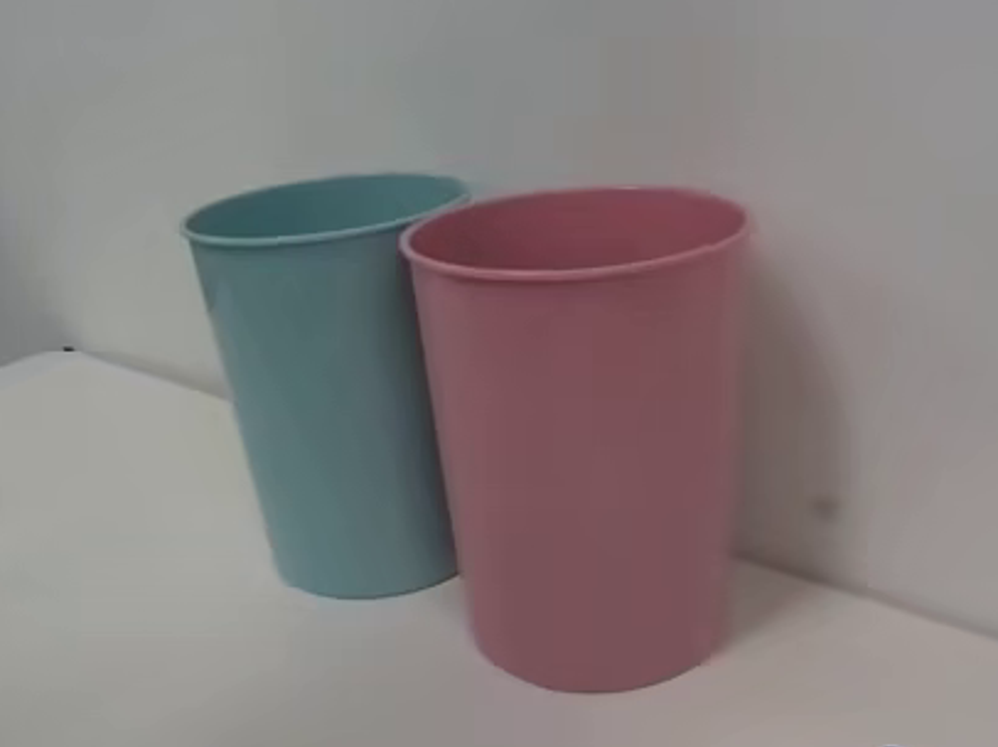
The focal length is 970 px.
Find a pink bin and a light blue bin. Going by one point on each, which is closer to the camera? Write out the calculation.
Pink bin: pixel (586, 391), depth ~ 40.9 cm
Light blue bin: pixel (315, 315), depth ~ 49.3 cm
Depths: 40.9 < 49.3
Closer to the camera: pink bin
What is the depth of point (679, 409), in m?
0.423
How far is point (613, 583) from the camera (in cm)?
46.0
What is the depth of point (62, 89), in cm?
84.0
